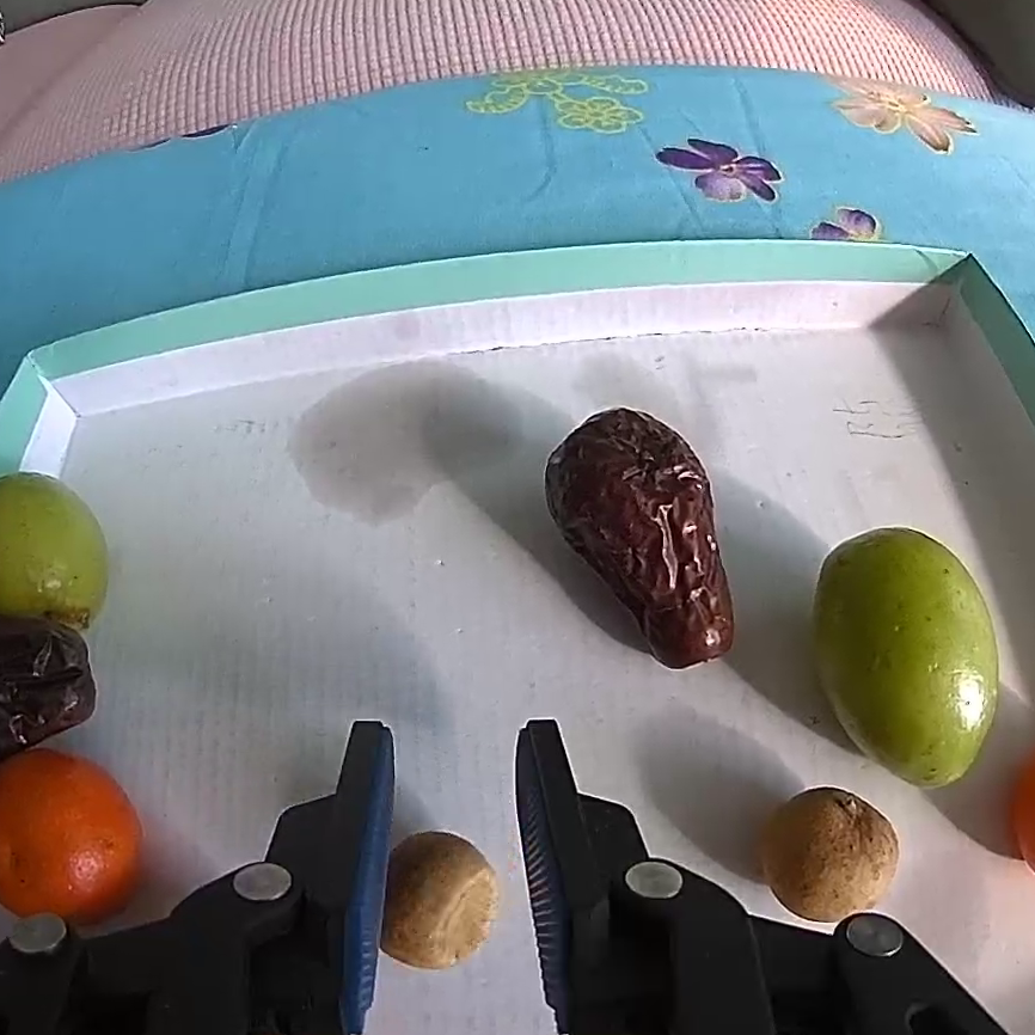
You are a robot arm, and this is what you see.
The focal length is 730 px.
Approaching the wrinkled brown date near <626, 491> to sweep it apart from the big green fruit near <905, 631>: come at it from the left or right, in camera terms? Answer in JSON.
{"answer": "right"}
Which appears later when sweeping across the photo from right to left, the wrinkled brown date or the big green fruit near <905, 631>? Answer in JSON.
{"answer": "the wrinkled brown date"}
Measuring x from the photo's centre, increasing to the right, is the tray near <307, 470>'s horizontal error negative or positive? Answer in JSON.
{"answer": "negative"}
